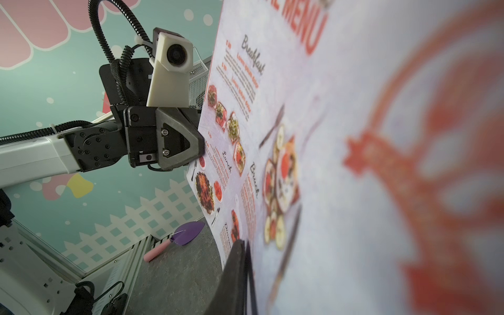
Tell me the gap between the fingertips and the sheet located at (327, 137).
I estimate 0.074m.
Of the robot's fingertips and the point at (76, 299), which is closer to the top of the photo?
The robot's fingertips are nearer the top of the photo than the point at (76, 299).
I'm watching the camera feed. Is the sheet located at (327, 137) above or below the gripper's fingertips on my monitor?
The sheet located at (327, 137) appears above the gripper's fingertips in the picture.
